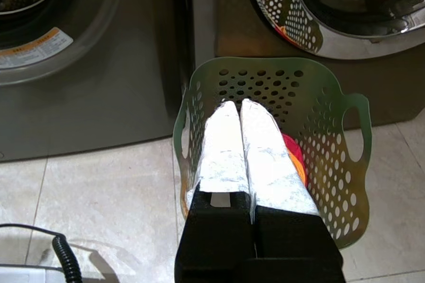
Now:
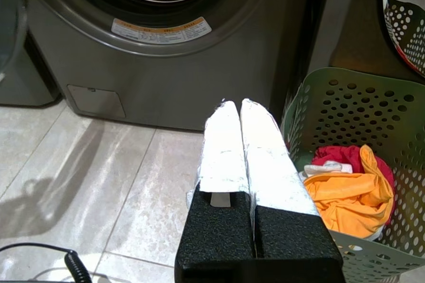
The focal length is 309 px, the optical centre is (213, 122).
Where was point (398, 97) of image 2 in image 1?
[288, 75]
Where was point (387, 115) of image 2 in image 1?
[282, 93]
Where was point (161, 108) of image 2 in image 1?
[45, 136]
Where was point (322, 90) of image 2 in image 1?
[215, 82]
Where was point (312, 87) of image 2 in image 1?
[203, 83]
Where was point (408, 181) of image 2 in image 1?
[314, 154]
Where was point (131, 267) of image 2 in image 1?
out of view
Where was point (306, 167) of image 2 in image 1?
hidden
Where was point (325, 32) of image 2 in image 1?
[200, 22]
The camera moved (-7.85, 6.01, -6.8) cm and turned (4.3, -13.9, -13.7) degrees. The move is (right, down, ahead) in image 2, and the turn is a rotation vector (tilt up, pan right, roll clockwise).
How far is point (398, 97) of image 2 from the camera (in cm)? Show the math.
Match in image 1: (288, 75)
Lens distortion: small
Corrected for the turn = (288, 75) rotated by (-4.3, 13.9, 13.7) degrees = (380, 125)
Disparity in y = 125 - 97 = 28 px
Pixels from centre = 125 - 122 = 3 px
Depth = (focal length * move down - pixels from centre * move ahead) / disparity = (309 * 6.01 - 3 * (-6.8)) / 28 = (1857.09 - (-20.4)) / 28 = 1877.49 / 28 = 67.1 cm
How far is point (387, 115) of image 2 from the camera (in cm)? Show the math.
Match in image 1: (282, 93)
Lens distortion: small
Corrected for the turn = (282, 93) rotated by (-4.3, 13.9, 13.7) degrees = (369, 143)
Disparity in y = 143 - 115 = 28 px
Pixels from centre = 143 - 122 = 21 px
Depth = (focal length * move down - pixels from centre * move ahead) / disparity = (309 * 6.01 - 21 * (-6.8)) / 28 = (1857.09 - (-142.8)) / 28 = 1999.89 / 28 = 71.4 cm
